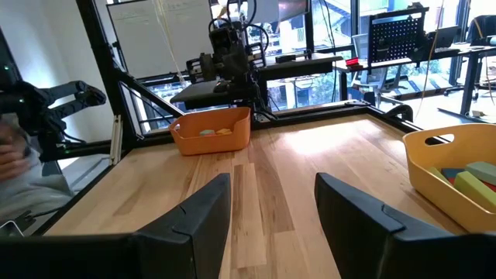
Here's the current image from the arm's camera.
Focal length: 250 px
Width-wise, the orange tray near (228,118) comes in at 19.0 cm.
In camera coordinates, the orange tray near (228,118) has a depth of 71.9 cm.
